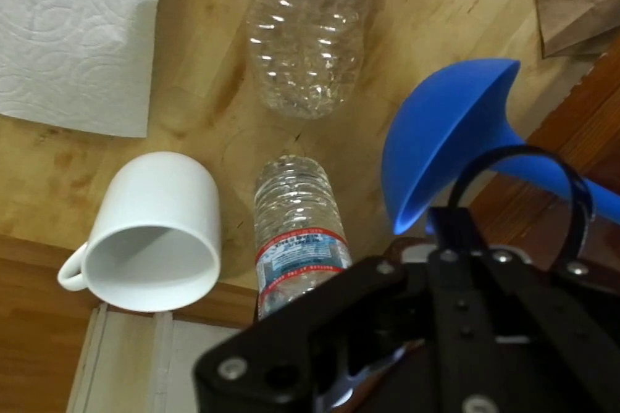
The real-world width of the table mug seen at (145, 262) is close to 8.7 centimetres.
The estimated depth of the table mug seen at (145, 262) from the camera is 33.4 centimetres.
